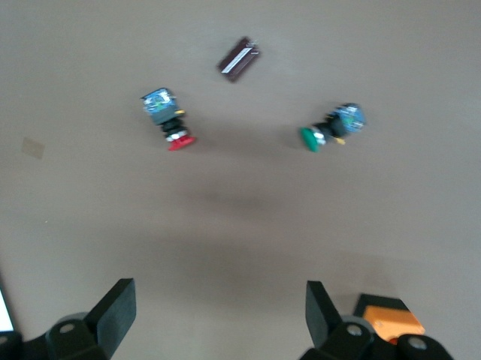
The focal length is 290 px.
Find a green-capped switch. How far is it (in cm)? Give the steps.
Location: (331, 129)
Edge pixels: (305, 145), (362, 113)
Size in pixels = sqrt((362 - 305)^2 + (145 - 113)^2) = 65 px
Actual size ≈ 8.3 cm
Depth = focal length * actual size / size in pixels = 290 * 8.3 / 65 = 37.0 cm
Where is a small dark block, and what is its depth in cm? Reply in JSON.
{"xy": [239, 58], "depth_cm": 35.8}
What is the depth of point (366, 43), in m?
0.375
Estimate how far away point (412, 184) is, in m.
0.435
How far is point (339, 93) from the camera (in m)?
0.394
